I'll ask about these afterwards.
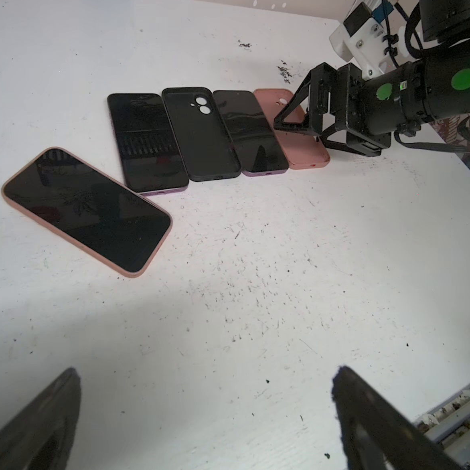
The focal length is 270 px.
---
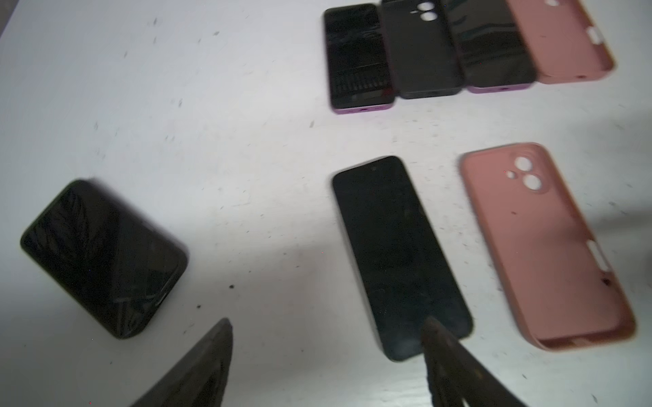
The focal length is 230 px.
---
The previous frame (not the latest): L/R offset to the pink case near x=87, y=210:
11 centimeters left
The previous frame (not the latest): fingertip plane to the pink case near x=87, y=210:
18 centimeters
